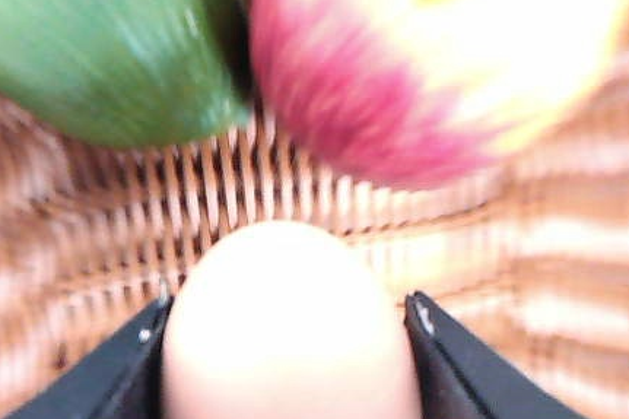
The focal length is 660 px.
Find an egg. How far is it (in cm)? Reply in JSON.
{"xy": [292, 390], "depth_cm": 9.6}
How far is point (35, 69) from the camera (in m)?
0.131
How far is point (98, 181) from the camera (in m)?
0.181
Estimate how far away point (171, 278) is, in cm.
18.4
